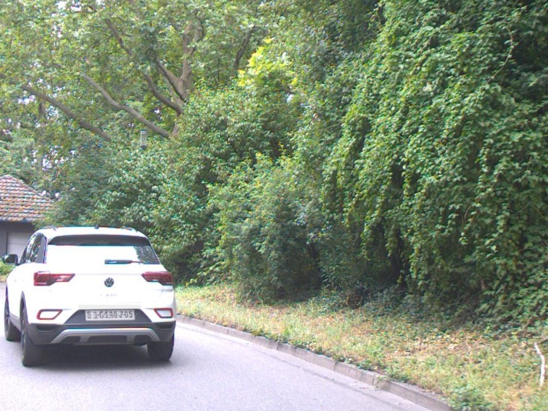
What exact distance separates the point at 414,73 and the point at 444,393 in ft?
14.1

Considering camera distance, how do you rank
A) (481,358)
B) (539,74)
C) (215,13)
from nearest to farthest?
1. (481,358)
2. (539,74)
3. (215,13)

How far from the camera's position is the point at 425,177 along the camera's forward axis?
1069cm

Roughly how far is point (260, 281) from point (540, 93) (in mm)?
7131

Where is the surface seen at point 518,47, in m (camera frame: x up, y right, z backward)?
(1.72, 2.79, -10.86)

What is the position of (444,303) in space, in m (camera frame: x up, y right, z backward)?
(-1.18, 2.14, -11.83)

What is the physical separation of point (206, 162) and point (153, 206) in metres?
1.69

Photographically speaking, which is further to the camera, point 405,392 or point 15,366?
point 15,366

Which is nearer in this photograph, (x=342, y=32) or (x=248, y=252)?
(x=342, y=32)

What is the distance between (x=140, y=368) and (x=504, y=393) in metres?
4.57

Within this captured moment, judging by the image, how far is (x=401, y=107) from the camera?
37.1 ft

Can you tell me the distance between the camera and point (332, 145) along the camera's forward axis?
43.9ft

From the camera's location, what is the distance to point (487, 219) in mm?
10432

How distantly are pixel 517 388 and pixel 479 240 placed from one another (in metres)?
2.73

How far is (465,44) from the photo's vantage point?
34.5 feet

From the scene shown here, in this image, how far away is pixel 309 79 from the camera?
14.8 meters

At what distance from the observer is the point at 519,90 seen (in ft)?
34.9

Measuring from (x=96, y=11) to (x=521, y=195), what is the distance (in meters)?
14.6

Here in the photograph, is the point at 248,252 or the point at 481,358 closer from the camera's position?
the point at 481,358

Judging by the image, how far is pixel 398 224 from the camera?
38.4 feet

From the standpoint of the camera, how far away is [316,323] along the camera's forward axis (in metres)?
13.5

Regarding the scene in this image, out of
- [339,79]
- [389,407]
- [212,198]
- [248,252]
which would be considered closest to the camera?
[389,407]

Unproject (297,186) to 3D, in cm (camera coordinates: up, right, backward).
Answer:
(27, 35, -1379)
